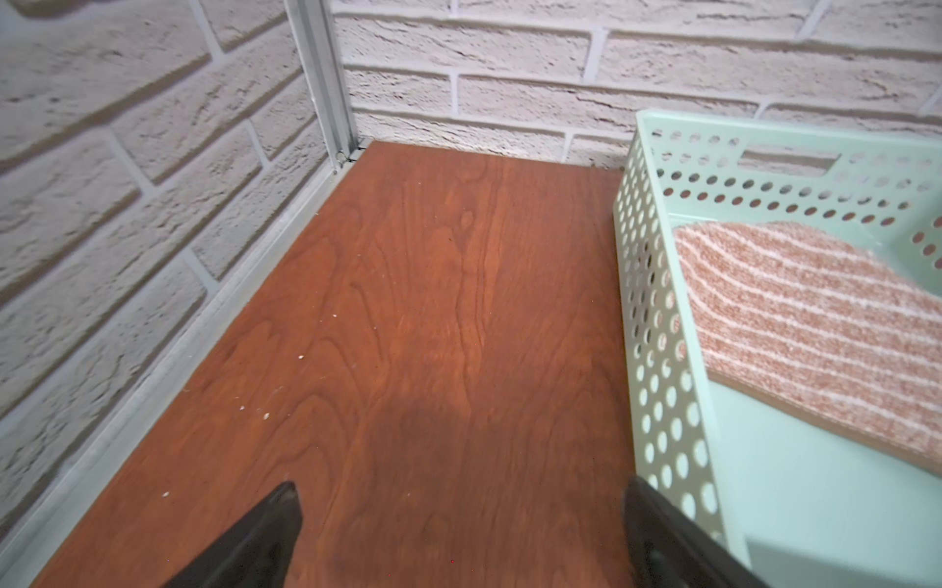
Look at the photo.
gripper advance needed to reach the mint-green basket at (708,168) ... 0.243 metres
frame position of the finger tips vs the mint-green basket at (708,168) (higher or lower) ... lower
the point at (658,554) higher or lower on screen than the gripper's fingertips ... lower
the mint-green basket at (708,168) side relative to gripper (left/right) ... right
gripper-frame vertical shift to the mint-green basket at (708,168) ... 0.055 metres up
